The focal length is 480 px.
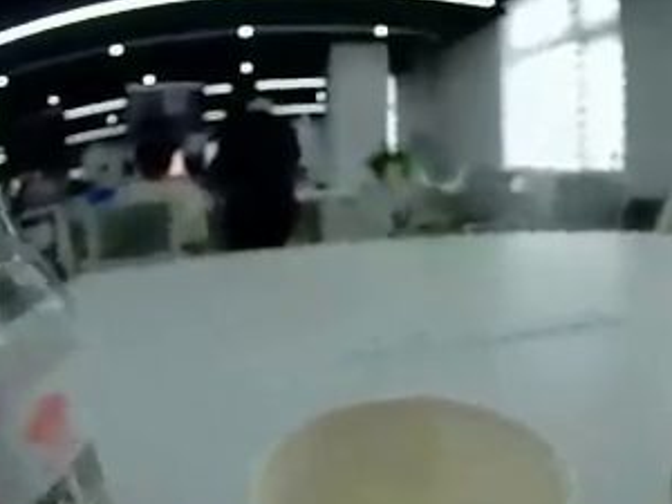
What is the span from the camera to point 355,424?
0.11m

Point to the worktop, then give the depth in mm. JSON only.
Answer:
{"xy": [567, 321], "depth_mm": 417}

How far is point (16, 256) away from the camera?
3.42 inches

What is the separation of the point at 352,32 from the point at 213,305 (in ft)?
18.86

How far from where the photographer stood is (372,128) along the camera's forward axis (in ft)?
18.68

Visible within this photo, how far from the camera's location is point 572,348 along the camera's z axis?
0.35 metres

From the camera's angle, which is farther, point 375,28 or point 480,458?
point 375,28

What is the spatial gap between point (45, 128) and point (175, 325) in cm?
309.4

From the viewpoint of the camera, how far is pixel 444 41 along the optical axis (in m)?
5.54

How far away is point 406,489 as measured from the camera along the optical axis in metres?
0.10

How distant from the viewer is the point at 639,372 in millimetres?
289

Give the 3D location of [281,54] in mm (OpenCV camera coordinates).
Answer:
(-751, -2516, 5681)

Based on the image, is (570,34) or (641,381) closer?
(641,381)

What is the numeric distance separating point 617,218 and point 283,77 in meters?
4.53

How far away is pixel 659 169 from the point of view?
2.53 metres

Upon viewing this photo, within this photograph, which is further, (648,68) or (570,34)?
(570,34)

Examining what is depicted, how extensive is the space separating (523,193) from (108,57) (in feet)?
15.81

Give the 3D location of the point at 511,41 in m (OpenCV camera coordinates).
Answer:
(1.611, -2.142, 4.144)
